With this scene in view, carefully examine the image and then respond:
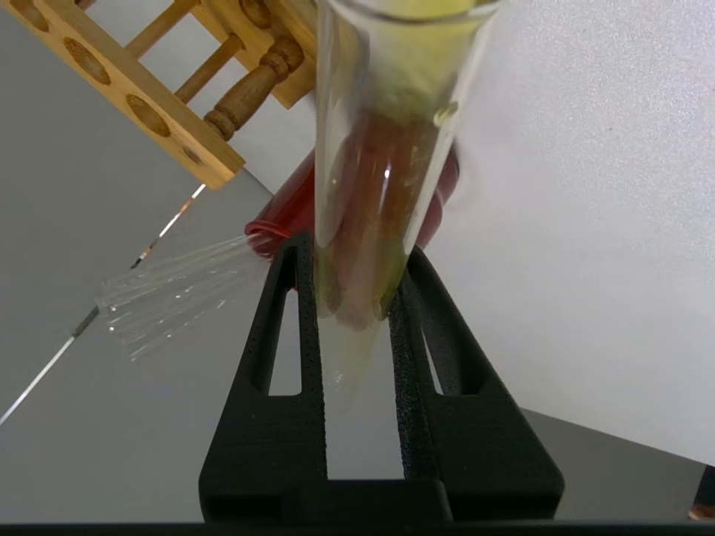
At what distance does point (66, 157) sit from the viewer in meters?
0.346

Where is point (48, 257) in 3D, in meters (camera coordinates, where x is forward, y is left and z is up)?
(0.341, 0.234, 0.008)

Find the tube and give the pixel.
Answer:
(386, 172)

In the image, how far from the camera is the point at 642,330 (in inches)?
11.31

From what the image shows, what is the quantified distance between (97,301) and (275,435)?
343 millimetres

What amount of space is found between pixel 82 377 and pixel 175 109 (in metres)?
0.271

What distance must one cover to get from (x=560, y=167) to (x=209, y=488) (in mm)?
201

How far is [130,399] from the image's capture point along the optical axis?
373mm

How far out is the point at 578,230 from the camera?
0.806 ft

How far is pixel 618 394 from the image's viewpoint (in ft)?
1.220

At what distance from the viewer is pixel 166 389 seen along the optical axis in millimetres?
387

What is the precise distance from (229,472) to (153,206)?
1.161ft

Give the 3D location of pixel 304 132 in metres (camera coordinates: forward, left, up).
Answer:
(0.312, 0.035, 0.089)

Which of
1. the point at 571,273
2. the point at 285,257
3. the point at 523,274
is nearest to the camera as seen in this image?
the point at 285,257

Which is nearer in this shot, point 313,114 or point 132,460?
point 313,114

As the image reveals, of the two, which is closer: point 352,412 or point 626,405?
point 626,405

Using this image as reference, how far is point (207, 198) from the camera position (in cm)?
40.2

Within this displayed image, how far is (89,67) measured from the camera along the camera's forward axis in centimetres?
18.6
